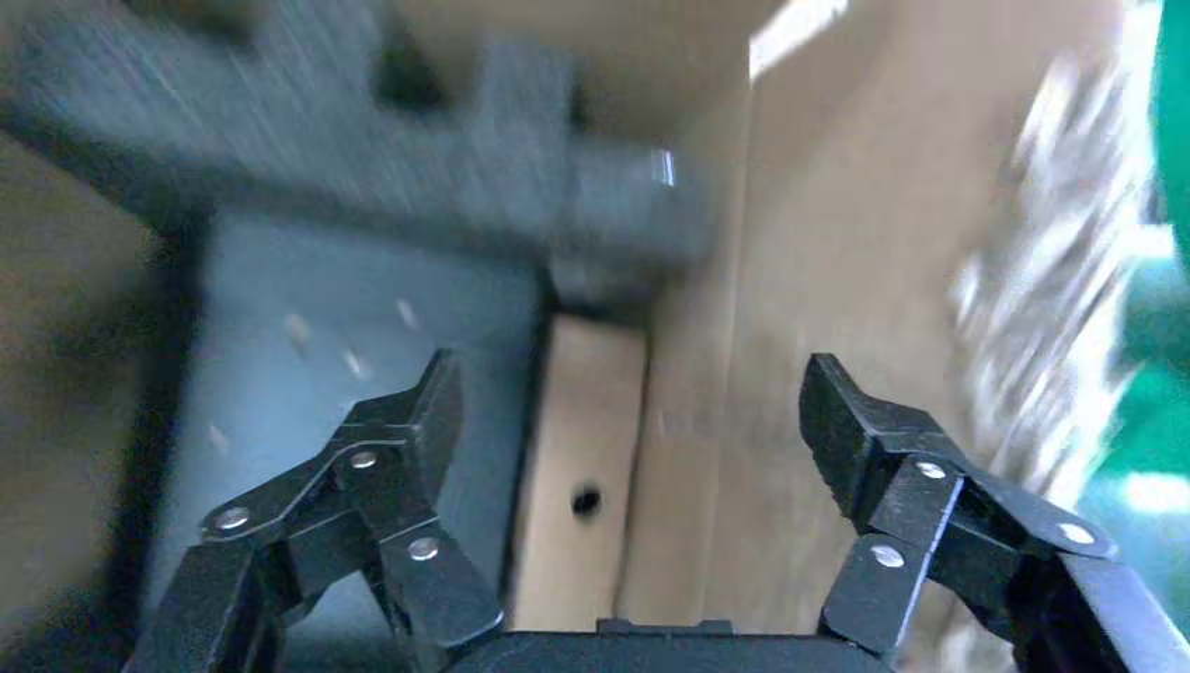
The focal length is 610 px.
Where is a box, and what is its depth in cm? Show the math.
Location: (632, 405)
Edge pixels: (526, 470), (627, 484)
Span in the image = sqrt((627 - 526)^2 + (484 - 470)^2) = 102 px
True span: about 5.7 cm
Depth = focal length * true span / span in the image = 610 * 5.7 / 102 = 34.1 cm
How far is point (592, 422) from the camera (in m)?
0.34
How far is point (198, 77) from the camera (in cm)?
23.1
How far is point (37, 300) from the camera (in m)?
0.23
